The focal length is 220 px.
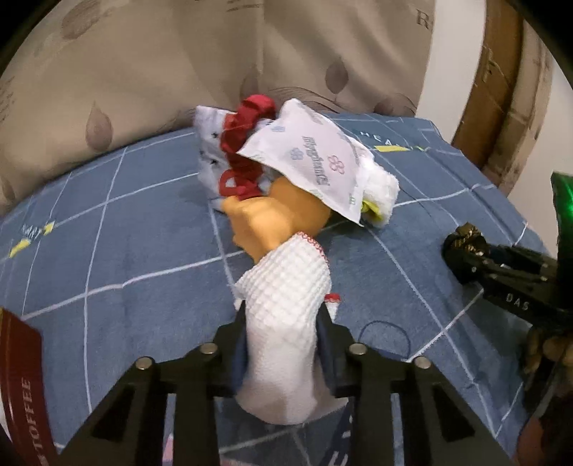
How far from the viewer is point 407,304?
0.462 ft

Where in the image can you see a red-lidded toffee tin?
[22, 376]

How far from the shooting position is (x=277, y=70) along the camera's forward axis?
11.70 inches

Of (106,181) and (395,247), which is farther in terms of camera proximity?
(106,181)

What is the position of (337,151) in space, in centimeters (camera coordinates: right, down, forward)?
(3.7, -6.4, 13.5)

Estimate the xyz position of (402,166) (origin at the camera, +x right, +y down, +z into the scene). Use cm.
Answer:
(17.7, -12.0, 27.6)

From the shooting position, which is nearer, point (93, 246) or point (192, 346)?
point (192, 346)

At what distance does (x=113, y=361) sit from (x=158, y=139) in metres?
0.326

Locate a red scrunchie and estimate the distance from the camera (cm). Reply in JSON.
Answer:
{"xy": [236, 134], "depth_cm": 13.9}

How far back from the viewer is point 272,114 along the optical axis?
138 millimetres

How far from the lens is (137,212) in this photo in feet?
0.611

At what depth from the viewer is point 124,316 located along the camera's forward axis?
0.120 meters

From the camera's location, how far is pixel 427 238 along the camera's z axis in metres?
0.185

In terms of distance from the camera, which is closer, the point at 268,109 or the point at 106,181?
the point at 268,109

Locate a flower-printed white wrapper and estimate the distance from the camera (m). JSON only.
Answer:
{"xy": [312, 158], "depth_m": 0.122}

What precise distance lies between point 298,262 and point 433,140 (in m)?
0.534

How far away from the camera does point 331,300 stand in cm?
11.8

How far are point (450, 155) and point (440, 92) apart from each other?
309mm

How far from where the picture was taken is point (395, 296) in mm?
145

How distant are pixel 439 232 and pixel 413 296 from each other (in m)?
0.099
